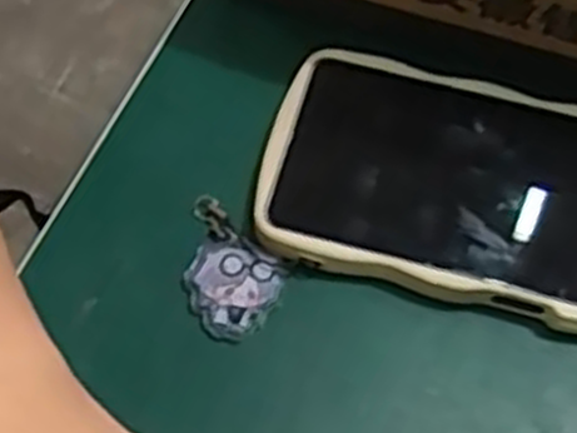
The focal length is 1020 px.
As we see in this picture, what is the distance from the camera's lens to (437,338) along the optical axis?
320mm

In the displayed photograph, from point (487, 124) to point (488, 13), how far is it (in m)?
0.038

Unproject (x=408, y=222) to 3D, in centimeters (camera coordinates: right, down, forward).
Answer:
(3.9, 0.2, 33.0)

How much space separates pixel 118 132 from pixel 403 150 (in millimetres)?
98

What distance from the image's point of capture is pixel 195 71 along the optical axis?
37.0 centimetres

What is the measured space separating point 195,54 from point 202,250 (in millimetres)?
84

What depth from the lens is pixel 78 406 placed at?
0.692 ft

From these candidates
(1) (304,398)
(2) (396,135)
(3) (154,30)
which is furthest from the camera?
(3) (154,30)

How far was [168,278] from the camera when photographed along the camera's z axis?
0.330m

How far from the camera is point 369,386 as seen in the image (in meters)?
0.311

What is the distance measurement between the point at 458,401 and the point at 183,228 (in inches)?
4.13

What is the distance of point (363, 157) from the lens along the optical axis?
0.342 m

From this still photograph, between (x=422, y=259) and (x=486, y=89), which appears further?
(x=486, y=89)

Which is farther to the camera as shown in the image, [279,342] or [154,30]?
[154,30]

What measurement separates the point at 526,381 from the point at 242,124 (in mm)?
129

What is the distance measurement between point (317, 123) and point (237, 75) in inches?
1.58

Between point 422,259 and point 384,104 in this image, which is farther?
point 384,104

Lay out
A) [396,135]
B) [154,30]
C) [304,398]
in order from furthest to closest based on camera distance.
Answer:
[154,30]
[396,135]
[304,398]

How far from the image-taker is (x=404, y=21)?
1.173 ft

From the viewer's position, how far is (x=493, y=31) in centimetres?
34.8

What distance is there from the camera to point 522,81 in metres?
0.353

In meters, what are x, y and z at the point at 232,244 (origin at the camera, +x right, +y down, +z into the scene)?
(-0.018, 0.009, 0.330)

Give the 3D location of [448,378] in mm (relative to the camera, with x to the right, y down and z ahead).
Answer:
(49, 50, 313)
